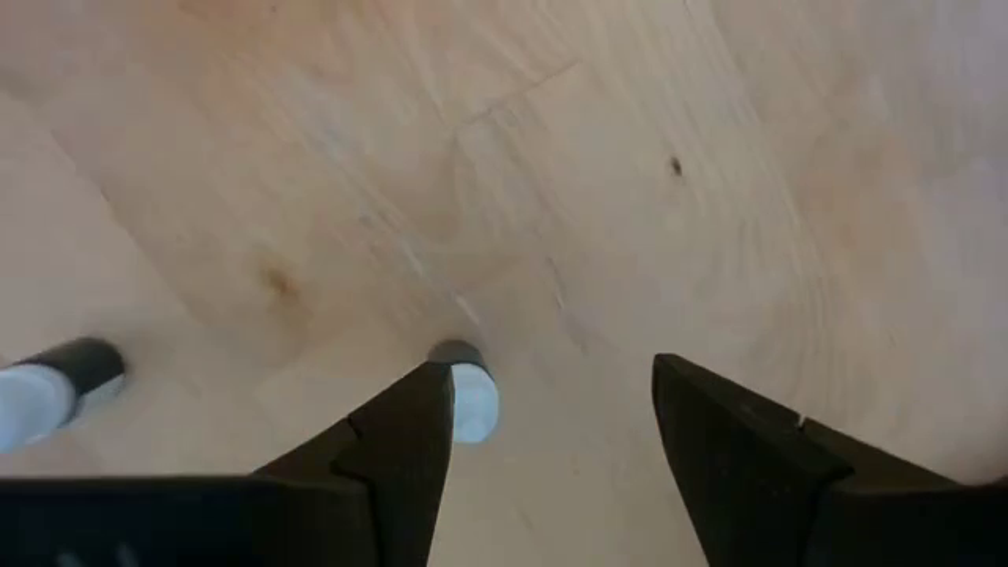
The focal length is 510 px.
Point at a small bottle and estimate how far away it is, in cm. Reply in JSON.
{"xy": [71, 377], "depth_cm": 12.7}
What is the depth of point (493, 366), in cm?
17.5
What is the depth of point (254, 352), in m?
0.157
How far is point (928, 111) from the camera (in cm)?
19.2
